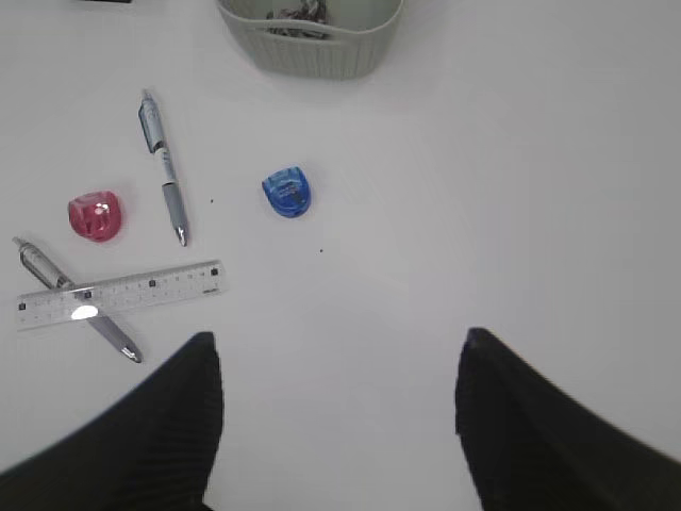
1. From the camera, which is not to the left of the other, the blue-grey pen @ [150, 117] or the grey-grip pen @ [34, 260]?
the blue-grey pen
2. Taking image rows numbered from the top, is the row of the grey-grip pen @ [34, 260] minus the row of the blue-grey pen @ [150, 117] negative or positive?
positive
